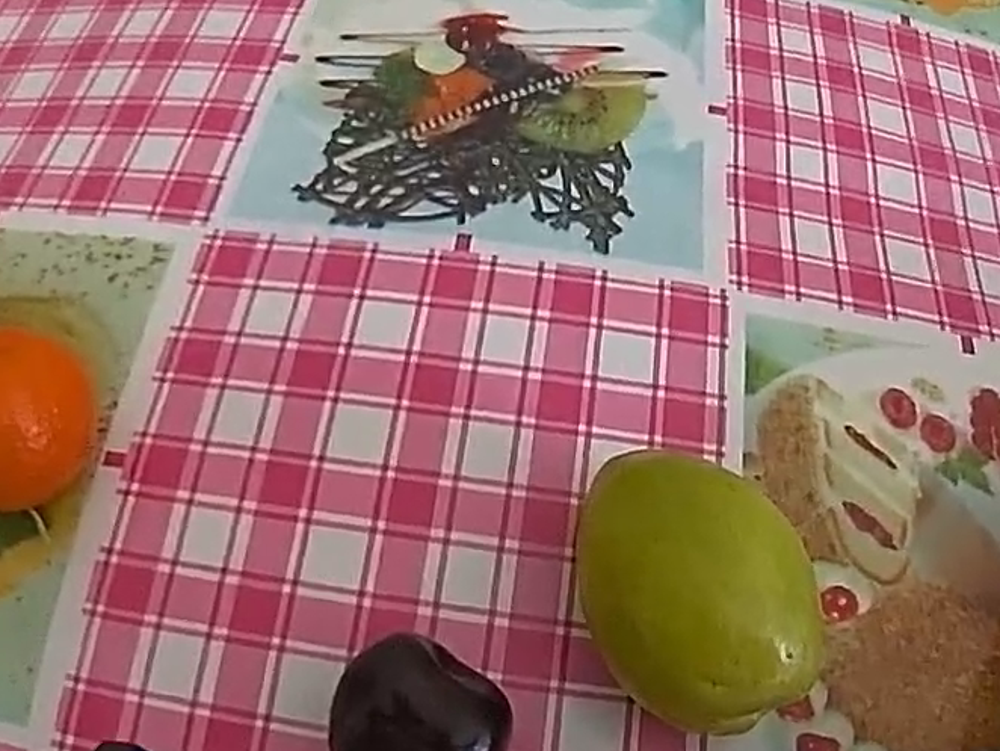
Name the smaller of the two real objects: the dark plum at 419,720 or the green fruit at 695,584.
Answer:
dark plum
relative to the dark plum at 419,720, is the green fruit at 695,584 left or right in the picture?
Answer:
right
Relative to the photo, should the dark plum at 419,720 be pushed down or up so it arrives at the green fruit at 695,584?
Answer:
up
